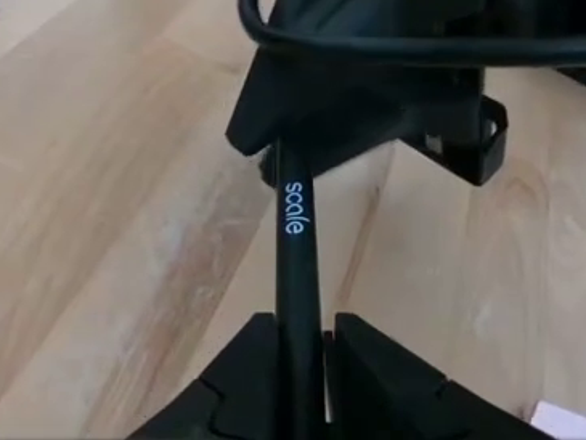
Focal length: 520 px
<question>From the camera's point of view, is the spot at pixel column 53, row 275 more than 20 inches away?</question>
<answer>nope</answer>
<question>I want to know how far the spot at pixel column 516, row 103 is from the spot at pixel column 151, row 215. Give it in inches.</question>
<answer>10.5 inches</answer>
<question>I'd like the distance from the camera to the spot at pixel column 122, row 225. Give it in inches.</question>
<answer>7.9 inches</answer>
